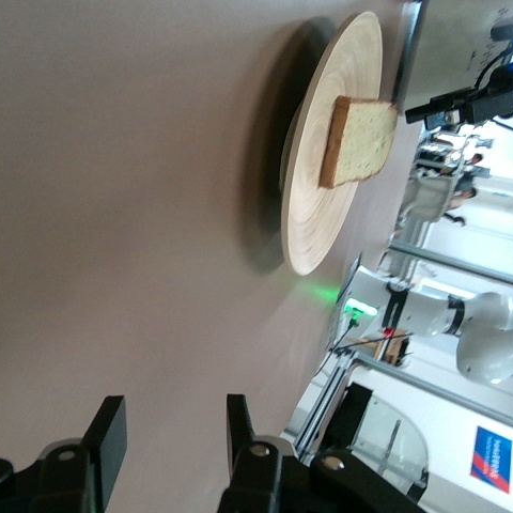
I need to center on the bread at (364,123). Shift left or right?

Right

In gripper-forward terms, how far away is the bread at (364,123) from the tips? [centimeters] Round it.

About 34 cm

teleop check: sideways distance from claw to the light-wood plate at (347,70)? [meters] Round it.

0.17 m right

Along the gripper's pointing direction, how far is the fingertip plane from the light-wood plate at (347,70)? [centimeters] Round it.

About 31 cm

